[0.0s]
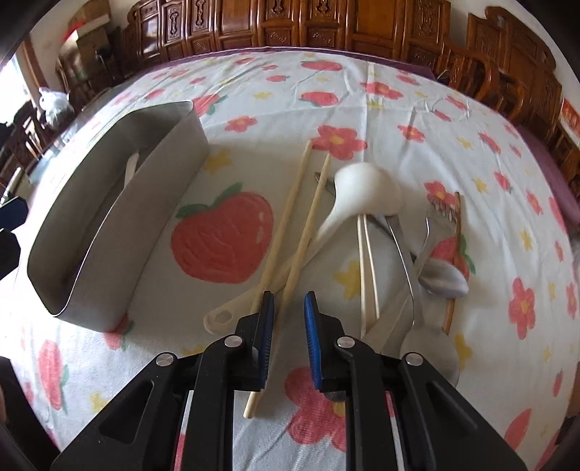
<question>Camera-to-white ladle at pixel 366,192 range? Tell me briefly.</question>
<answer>Somewhere near 5.3 inches.</answer>
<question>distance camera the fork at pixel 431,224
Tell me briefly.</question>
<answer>Roughly 5.1 inches from the viewpoint.</answer>
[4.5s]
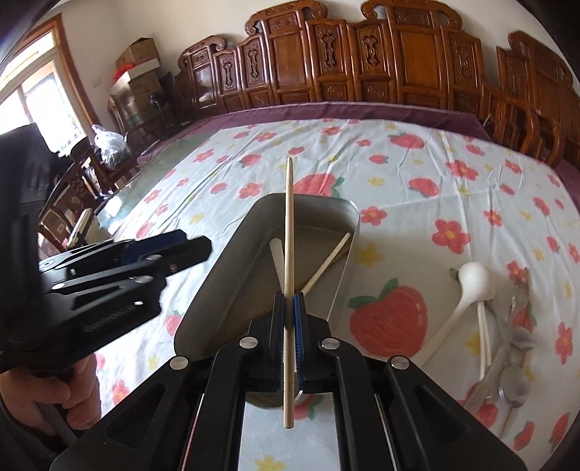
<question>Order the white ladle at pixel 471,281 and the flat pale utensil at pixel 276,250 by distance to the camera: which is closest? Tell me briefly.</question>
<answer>The white ladle, by the look of it.</answer>
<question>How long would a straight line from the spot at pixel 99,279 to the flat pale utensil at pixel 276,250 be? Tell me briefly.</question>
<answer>I get 7.8 inches.</answer>
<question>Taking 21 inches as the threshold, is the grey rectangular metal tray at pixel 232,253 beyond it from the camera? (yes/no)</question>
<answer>No</answer>
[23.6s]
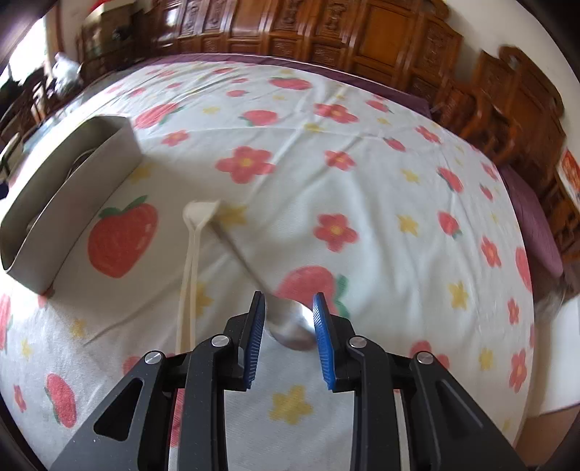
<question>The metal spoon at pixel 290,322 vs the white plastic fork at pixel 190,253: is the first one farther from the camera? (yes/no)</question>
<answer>No</answer>
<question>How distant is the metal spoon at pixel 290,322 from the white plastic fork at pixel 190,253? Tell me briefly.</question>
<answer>Somewhere around 3.4 inches.</answer>
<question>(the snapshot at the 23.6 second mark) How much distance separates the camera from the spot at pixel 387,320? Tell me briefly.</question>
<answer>5.6 inches or so.</answer>
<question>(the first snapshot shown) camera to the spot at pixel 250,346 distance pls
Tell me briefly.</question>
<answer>The camera is 3.1 inches from the spot at pixel 250,346.</answer>
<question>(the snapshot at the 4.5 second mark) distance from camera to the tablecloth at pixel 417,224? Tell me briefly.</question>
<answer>About 9.8 inches from the camera.</answer>
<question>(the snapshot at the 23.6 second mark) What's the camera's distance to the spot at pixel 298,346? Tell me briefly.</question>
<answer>Depth: 5.0 inches.</answer>
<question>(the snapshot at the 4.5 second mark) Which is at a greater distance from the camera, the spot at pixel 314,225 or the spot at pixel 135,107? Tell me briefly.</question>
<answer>I think the spot at pixel 135,107.</answer>
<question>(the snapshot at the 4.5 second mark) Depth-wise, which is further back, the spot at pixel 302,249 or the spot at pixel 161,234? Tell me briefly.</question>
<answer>The spot at pixel 302,249 is further.</answer>
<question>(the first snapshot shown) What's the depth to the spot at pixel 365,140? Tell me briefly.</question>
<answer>The spot at pixel 365,140 sits about 7.7 inches away.</answer>
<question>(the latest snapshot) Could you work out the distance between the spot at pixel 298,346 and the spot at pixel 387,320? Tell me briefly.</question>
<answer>Approximately 2.6 inches.</answer>
